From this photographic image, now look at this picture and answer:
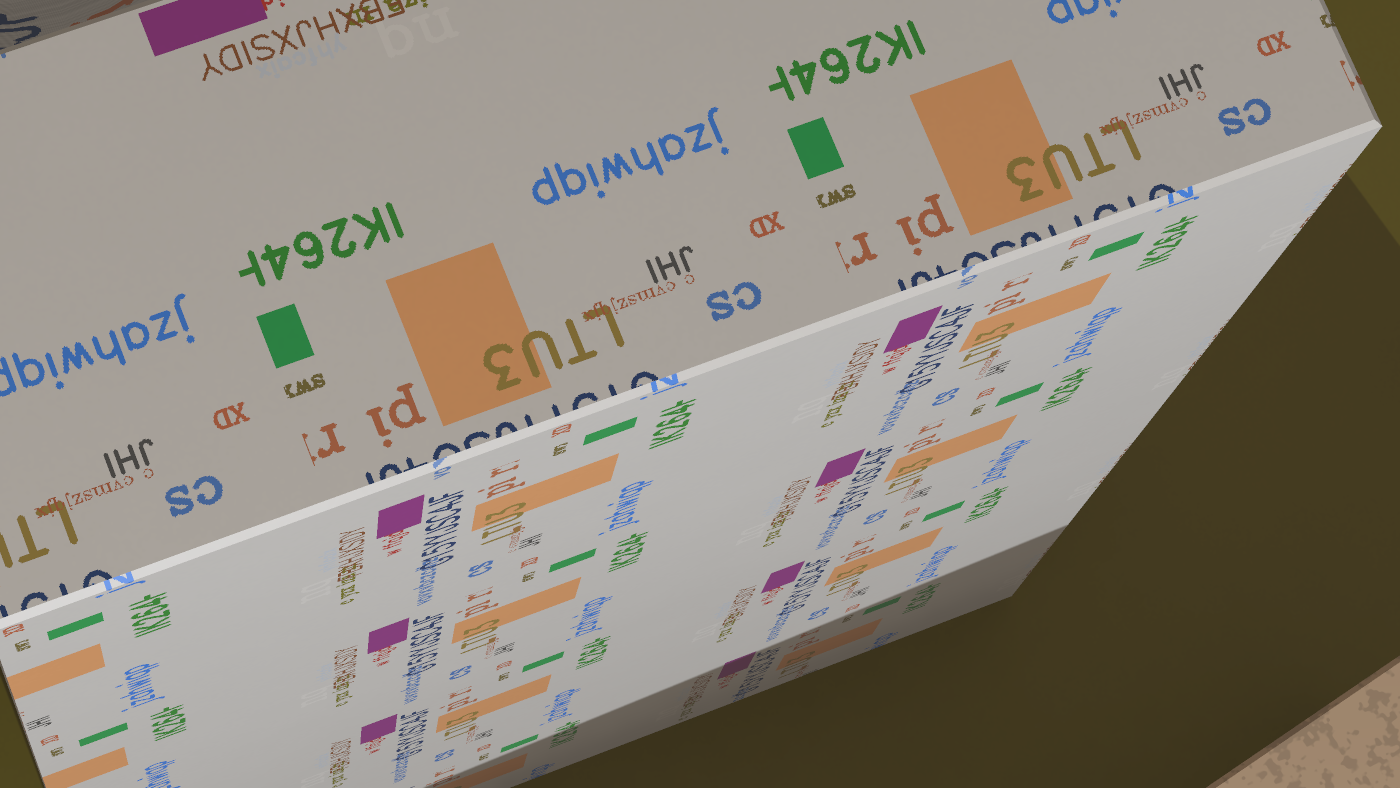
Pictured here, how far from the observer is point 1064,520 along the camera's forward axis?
0.578 m

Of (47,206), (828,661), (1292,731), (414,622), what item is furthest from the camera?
(828,661)

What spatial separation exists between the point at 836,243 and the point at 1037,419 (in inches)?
3.82

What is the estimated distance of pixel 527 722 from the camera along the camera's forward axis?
56.0 centimetres

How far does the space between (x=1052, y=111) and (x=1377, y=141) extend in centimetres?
26.0

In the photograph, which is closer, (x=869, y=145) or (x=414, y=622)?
(x=869, y=145)

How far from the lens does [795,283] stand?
401mm

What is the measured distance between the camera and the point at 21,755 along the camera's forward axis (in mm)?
607

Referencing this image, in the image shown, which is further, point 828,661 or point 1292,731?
point 828,661

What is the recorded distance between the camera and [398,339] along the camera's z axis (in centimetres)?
39.6

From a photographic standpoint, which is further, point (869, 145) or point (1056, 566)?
point (1056, 566)

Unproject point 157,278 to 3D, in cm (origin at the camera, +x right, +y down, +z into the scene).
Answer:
(-5.5, -1.2, 39.5)

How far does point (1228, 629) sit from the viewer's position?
0.632 metres

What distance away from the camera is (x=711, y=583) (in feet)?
1.683

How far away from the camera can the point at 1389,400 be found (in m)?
0.645

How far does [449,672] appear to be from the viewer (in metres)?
0.500

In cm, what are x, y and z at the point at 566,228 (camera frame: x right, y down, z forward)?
(-1.4, -1.7, 40.1)

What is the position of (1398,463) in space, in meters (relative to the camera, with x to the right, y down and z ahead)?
(0.115, 0.011, 0.642)

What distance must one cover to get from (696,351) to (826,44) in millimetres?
37

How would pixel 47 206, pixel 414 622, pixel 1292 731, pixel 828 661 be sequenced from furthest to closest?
pixel 828 661, pixel 1292 731, pixel 414 622, pixel 47 206

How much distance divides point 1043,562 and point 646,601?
0.458 ft

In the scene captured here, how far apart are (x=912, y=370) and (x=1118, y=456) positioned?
4.44 inches

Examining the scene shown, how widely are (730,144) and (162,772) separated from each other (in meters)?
0.131
